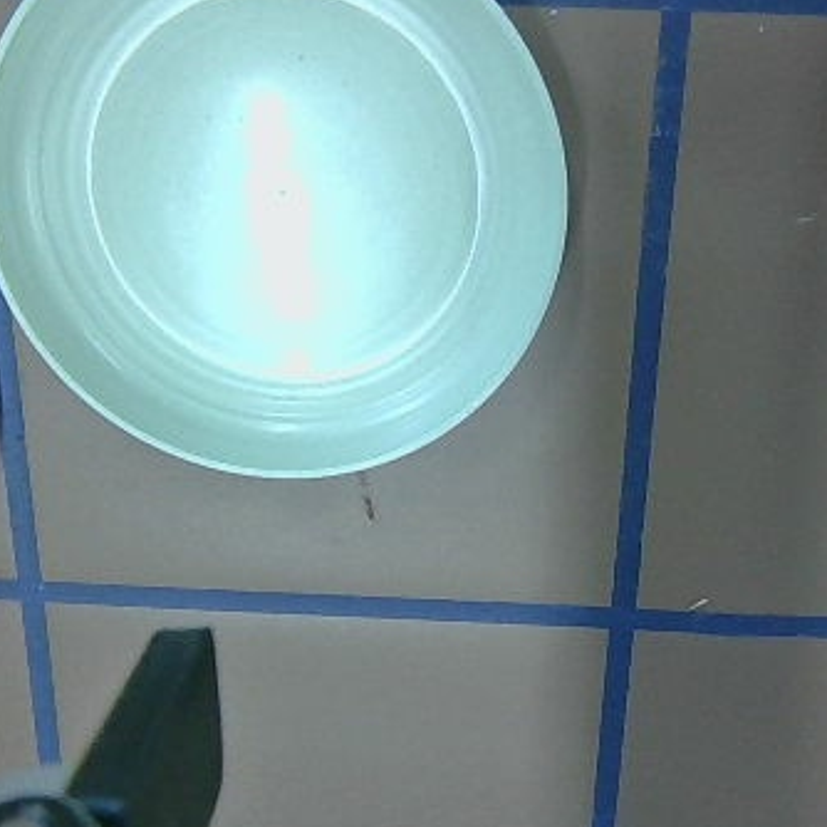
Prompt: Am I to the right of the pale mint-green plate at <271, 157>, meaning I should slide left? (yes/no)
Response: yes

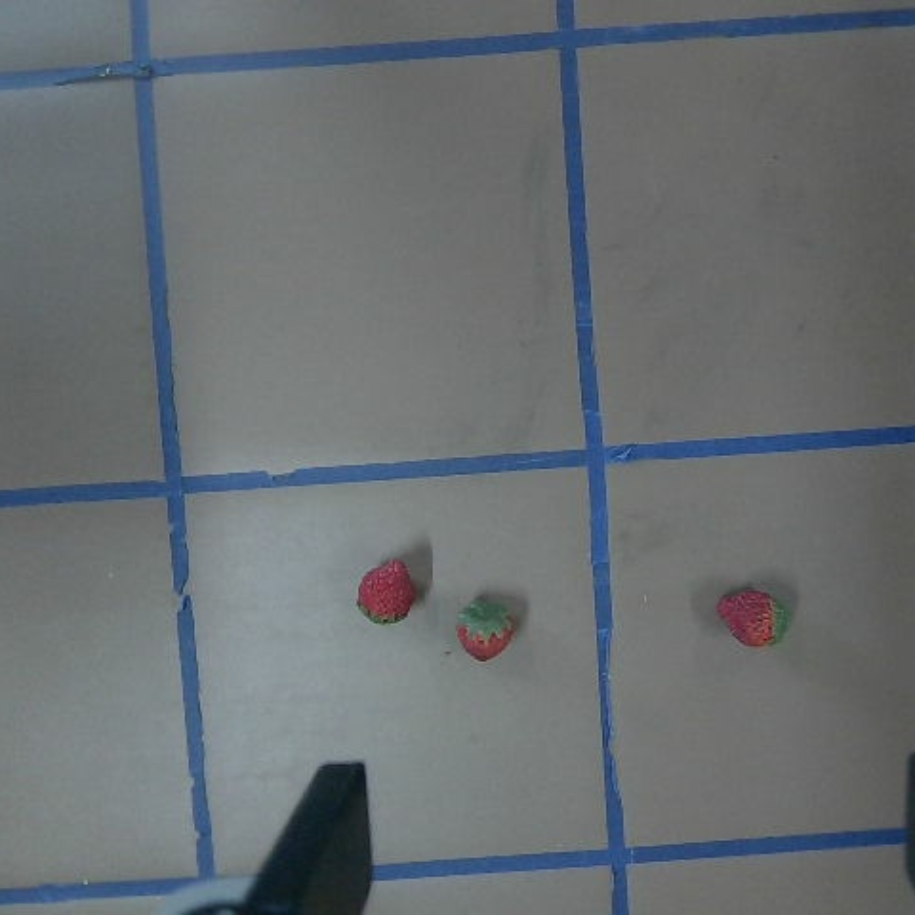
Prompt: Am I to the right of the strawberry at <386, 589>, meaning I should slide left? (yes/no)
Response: yes

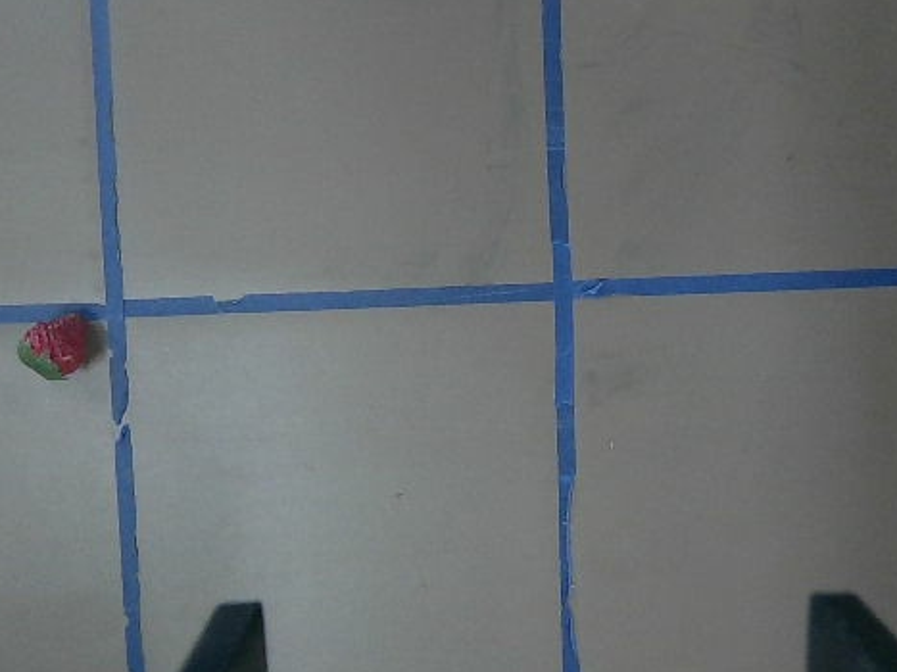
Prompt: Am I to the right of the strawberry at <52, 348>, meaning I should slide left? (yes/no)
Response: yes

